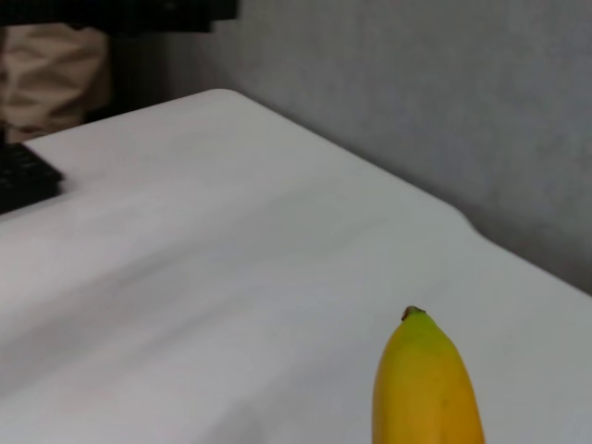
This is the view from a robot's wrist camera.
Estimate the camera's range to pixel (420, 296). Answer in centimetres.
~51.0 centimetres

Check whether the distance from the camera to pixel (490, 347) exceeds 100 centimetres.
no

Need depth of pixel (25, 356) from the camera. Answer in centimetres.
~42.9 centimetres

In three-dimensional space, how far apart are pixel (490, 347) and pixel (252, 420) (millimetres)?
~205 millimetres

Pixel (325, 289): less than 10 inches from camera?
no

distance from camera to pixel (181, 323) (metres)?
~0.464 metres

